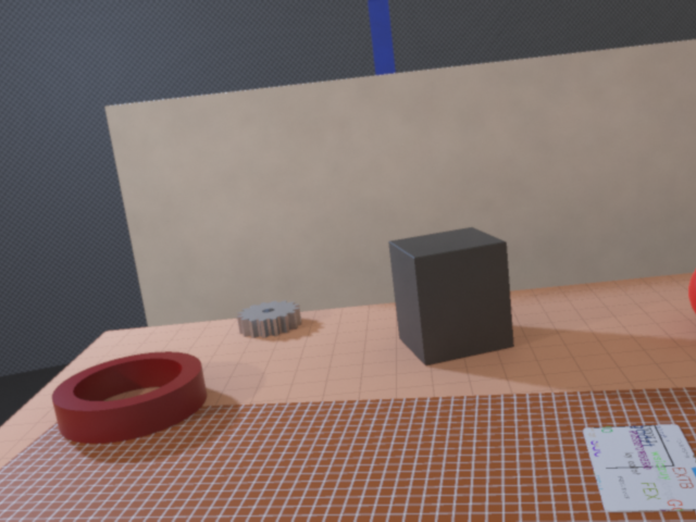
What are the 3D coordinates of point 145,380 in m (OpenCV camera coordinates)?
(-0.157, 0.092, 0.595)

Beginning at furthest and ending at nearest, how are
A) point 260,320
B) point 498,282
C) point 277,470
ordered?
point 260,320 > point 498,282 > point 277,470

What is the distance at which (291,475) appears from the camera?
436 millimetres

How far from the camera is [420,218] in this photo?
85.7 cm

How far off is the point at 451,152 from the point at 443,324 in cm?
32.3

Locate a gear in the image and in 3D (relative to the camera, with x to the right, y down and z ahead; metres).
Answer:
[269, 319], at (-0.070, 0.052, 0.680)

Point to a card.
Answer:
[647,470]

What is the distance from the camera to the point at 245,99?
836mm

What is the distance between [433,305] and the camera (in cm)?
55.9

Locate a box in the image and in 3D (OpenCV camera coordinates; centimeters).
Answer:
[451,294], at (7.8, 2.5, 56.1)

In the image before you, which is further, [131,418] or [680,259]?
[680,259]

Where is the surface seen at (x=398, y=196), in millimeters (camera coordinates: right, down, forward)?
(57, -73, 852)

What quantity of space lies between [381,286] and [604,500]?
0.53 metres

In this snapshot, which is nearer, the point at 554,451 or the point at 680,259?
the point at 554,451

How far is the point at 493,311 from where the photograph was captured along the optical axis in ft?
1.88

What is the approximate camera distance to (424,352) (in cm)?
56.6

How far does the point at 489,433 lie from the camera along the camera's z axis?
0.45m

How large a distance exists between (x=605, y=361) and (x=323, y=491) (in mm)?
237

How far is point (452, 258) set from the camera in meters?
0.56

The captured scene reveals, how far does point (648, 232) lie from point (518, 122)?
196mm
